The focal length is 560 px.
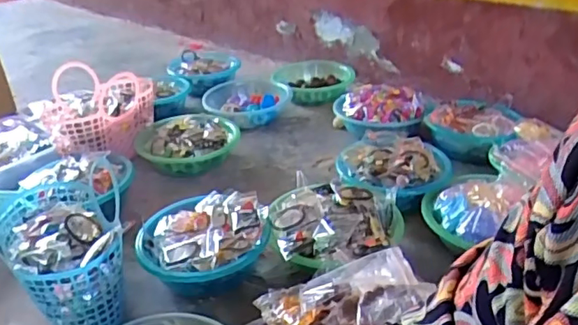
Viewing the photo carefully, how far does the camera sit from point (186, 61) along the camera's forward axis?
5.999 feet

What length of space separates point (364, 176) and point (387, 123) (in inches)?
10.83

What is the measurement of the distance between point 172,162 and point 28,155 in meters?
0.383

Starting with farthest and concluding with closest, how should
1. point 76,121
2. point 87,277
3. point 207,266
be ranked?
1. point 76,121
2. point 207,266
3. point 87,277

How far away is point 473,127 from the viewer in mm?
1268

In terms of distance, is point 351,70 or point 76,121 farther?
point 351,70

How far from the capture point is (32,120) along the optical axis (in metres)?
1.508

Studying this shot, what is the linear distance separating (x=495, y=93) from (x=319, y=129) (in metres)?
0.461

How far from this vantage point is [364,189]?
102.2cm

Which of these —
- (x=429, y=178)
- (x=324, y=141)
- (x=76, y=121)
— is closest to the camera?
(x=429, y=178)

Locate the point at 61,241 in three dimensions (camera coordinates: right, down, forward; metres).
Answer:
(-0.347, 0.121, 0.850)

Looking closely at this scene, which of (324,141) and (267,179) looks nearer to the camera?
(267,179)

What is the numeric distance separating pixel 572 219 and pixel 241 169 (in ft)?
3.568

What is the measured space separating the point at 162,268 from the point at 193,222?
0.111 m

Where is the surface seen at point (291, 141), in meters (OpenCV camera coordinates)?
(0.006, -0.053, 1.442)

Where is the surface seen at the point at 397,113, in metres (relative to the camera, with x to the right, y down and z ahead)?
(0.259, -0.118, 1.333)

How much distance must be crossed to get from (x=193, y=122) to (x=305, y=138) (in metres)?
0.295

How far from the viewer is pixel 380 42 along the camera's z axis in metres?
1.615

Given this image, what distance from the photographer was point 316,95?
1587 mm

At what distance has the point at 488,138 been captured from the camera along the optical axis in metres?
1.230

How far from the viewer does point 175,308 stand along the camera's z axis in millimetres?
916

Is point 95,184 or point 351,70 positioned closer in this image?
point 95,184

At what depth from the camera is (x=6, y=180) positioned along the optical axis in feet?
4.172
